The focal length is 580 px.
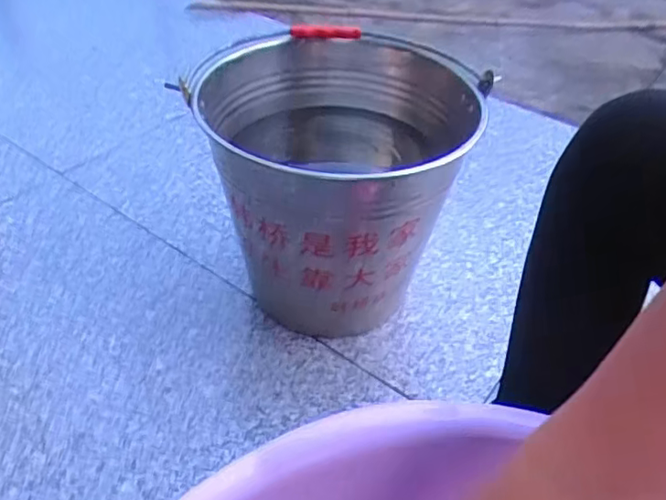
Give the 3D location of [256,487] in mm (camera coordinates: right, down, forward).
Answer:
(-54, 168, 409)

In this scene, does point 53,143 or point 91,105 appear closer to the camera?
point 53,143

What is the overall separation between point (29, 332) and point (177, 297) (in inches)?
7.35

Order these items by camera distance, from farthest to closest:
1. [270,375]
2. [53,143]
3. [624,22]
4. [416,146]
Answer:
[624,22] → [53,143] → [416,146] → [270,375]

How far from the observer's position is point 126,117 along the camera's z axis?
110.5cm

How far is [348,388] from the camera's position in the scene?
70.5 cm

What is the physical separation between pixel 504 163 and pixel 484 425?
0.692m

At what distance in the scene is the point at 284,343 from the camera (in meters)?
0.753

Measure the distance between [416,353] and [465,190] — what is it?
13.92 inches

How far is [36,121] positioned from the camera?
106.3 cm

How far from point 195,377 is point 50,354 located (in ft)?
0.600

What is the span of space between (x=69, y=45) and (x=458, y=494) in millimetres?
1282

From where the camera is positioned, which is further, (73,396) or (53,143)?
(53,143)

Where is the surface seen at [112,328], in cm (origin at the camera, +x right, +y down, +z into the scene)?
(-28.6, 10.2, 75.2)

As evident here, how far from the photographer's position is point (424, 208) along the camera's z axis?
0.605 metres

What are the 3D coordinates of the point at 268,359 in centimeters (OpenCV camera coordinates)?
(-8.2, 13.9, 73.5)

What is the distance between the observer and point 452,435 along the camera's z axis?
1.460 ft

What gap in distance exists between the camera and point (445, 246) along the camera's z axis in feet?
2.902

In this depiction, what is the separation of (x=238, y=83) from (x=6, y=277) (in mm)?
430

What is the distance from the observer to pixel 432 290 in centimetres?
82.6

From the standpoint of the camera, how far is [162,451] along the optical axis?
0.638m

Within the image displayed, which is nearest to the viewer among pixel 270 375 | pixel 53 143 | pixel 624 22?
pixel 270 375

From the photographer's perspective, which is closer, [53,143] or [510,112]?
[53,143]
